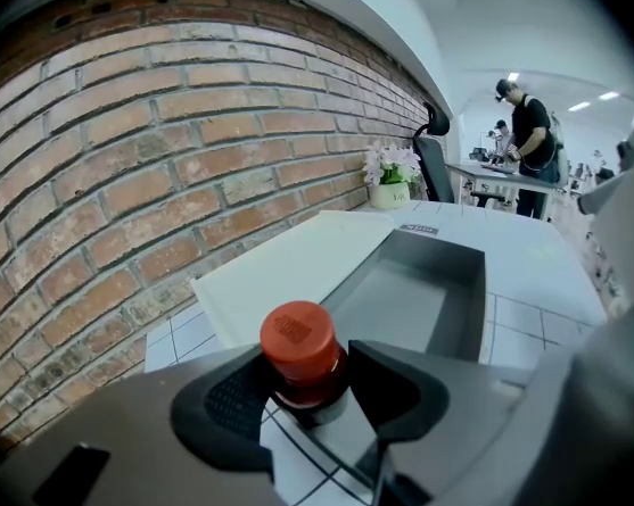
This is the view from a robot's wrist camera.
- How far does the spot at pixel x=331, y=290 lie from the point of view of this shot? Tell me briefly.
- The spot at pixel x=331, y=290 is at a depth of 14.5 centimetres.
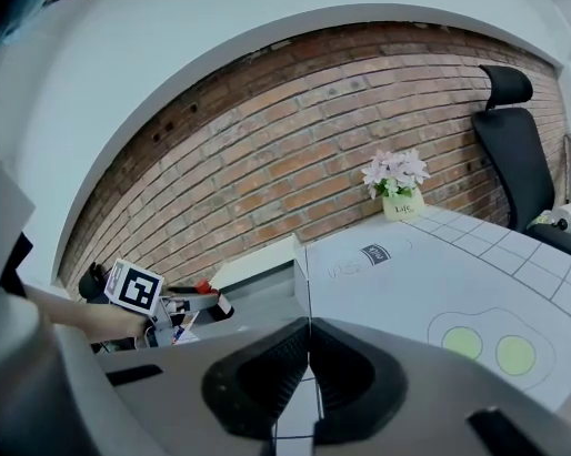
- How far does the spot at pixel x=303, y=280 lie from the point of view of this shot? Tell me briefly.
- The spot at pixel x=303, y=280 is at a depth of 34.4 centimetres.
